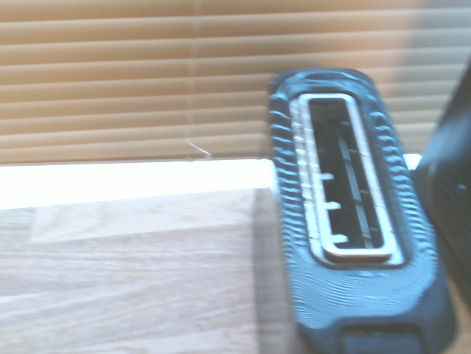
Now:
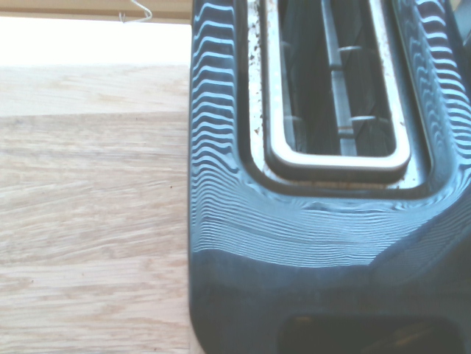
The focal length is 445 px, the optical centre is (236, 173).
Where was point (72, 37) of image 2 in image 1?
[158, 175]
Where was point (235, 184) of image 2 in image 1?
[308, 266]
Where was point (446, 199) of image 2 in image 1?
[413, 269]
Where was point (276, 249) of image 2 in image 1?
[332, 296]
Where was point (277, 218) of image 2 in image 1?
[330, 282]
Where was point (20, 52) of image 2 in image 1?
[124, 188]
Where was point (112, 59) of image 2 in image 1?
[187, 189]
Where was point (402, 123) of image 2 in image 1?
[387, 231]
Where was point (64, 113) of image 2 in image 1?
[159, 229]
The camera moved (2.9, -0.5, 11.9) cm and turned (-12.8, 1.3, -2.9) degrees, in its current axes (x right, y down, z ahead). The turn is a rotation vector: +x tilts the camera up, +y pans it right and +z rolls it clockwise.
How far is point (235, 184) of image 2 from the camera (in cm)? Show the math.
Match in image 1: (308, 266)
Lens distortion: small
Corrected for the turn = (308, 266) rotated by (12.8, -1.3, 2.9) degrees = (294, 168)
Shift in x = 294 - 235 = 59 px
Pixels from centre = 294 - 236 = 58 px
Depth = (focal length * move right - pixels from centre * move ahead) / shift = (445 * 2.9 - 58 * 11.9) / 59 = (1290.5 - 690.2) / 59 = 600.3 / 59 = 10.2 cm
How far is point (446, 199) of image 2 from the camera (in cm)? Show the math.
Match in image 1: (413, 269)
Lens distortion: small
Corrected for the turn = (413, 269) rotated by (12.8, -1.3, 2.9) degrees = (395, 176)
Shift in x = 395 - 446 = -51 px
Pixels from centre = 395 - 236 = 159 px
Depth = (focal length * move right - pixels from centre * move ahead) / shift = (445 * 2.9 - 159 * 11.9) / (-51) = (1290.5 - 1892.1) / (-51) = -601.6 / (-51) = 11.8 cm
